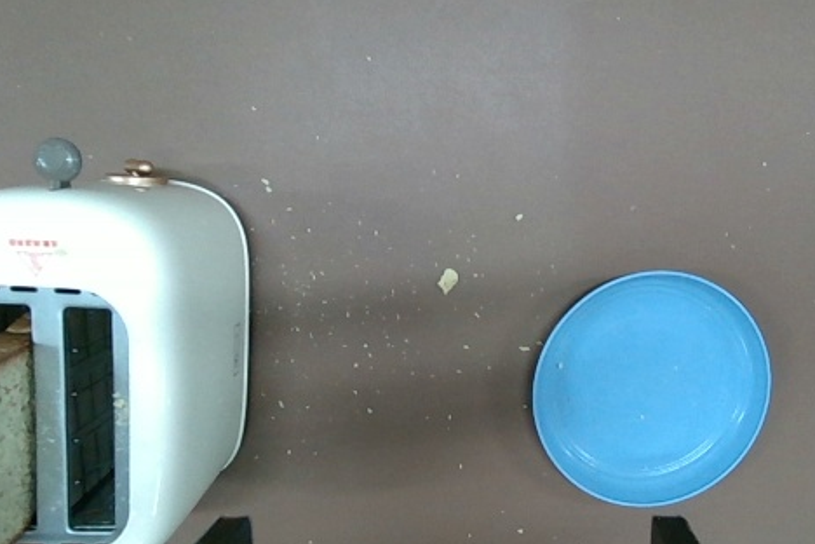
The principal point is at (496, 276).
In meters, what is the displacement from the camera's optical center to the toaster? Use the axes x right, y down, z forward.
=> (-0.197, -0.004, 0.356)
